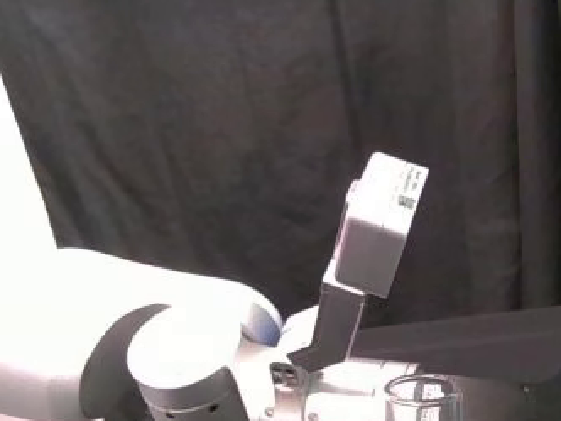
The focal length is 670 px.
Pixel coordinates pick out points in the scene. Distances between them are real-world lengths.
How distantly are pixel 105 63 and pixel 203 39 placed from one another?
19.2cm

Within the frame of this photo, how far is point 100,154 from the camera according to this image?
4.297 feet

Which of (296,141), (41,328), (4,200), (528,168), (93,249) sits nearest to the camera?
(41,328)

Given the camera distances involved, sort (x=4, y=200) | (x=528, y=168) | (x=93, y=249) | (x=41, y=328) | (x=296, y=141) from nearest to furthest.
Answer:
(x=41, y=328)
(x=528, y=168)
(x=296, y=141)
(x=93, y=249)
(x=4, y=200)

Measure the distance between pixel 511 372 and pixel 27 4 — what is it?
3.549 ft

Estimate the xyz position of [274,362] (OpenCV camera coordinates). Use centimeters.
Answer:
(-0.2, 7.3, 32.5)

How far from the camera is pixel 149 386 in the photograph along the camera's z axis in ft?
1.12

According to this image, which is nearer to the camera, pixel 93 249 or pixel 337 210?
pixel 337 210

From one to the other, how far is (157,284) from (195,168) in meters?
0.87

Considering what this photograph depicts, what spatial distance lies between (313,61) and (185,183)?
0.34 metres

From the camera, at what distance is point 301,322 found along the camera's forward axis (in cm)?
32.0

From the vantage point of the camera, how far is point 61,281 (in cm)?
42.3

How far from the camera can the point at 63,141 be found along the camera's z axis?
51.92 inches

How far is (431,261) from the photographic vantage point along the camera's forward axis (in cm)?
119.5

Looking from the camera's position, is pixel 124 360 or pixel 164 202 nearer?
pixel 124 360

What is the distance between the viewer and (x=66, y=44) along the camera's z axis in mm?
1263

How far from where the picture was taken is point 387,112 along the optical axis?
1153 millimetres

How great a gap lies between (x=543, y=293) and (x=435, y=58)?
428mm

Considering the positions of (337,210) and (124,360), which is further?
(337,210)

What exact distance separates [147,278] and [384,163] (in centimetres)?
21.4

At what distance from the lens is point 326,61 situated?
1.15 m

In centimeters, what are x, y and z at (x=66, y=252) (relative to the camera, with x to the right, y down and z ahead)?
(-13.6, 2.7, 45.5)

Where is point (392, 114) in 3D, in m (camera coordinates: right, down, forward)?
(0.197, -0.169, 1.151)
